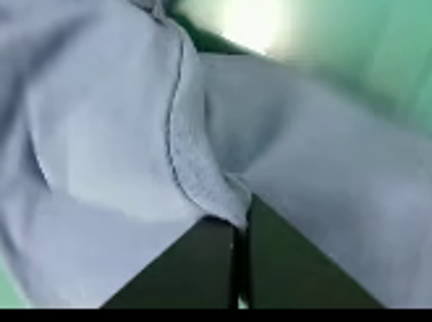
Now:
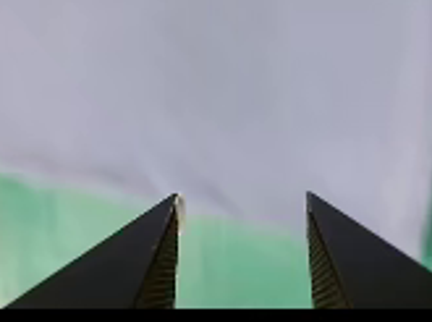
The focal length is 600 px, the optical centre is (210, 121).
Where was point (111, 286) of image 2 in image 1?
on the gripper
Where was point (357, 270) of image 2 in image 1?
on the gripper
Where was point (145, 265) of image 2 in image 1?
on the gripper
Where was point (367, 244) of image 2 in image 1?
on the gripper
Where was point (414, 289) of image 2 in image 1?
on the gripper
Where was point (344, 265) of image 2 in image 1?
on the gripper
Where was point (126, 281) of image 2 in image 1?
on the gripper
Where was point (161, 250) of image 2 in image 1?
on the gripper
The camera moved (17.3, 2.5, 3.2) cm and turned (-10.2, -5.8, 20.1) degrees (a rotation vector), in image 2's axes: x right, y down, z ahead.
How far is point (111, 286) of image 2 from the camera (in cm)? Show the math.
Same point in image 1: it moves with the camera, so can't triangulate
Estimated depth ≈ 11.2 cm
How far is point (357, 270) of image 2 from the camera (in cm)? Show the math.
Same point in image 1: it moves with the camera, so can't triangulate
Estimated depth ≈ 11.7 cm
